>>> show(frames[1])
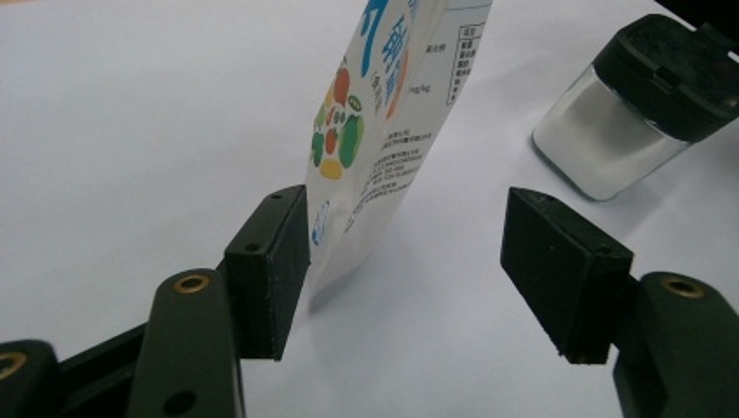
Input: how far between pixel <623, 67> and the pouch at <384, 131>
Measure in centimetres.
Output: 16.2
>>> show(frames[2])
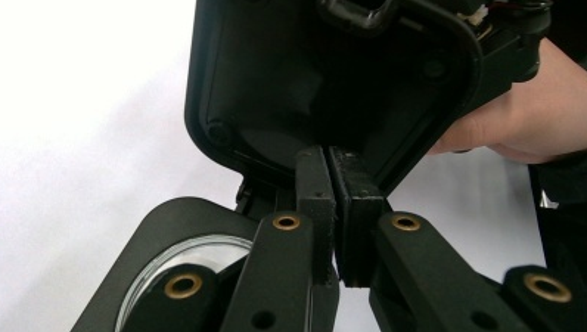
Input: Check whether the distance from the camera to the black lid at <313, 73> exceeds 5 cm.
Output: yes
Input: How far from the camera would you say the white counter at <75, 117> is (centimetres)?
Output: 21.1
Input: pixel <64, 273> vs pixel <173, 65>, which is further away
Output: pixel <173, 65>
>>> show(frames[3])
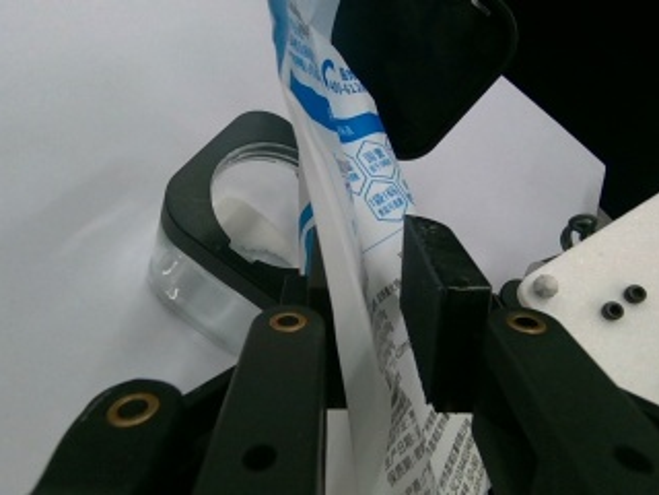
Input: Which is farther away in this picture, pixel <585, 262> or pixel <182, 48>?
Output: pixel <182, 48>
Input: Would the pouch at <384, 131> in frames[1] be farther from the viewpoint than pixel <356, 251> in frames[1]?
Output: no
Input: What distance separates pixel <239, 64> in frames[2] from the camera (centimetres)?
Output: 9.2
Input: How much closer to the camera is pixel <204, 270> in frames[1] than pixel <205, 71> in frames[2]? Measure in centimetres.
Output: 2.2
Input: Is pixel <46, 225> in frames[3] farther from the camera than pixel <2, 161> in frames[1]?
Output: yes
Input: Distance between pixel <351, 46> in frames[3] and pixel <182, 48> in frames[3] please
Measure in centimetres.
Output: 16.6
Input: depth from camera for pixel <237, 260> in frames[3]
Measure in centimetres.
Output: 15.7
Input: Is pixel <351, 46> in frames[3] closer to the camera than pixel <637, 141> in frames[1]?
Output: yes
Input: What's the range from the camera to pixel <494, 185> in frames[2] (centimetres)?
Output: 28.2
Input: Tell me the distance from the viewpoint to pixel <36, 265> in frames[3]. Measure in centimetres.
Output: 20.4
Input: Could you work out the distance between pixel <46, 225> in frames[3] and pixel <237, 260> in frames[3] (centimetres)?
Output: 11.8
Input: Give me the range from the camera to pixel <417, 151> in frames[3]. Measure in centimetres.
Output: 19.2
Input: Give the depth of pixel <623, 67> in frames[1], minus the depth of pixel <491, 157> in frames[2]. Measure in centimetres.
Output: -10.0
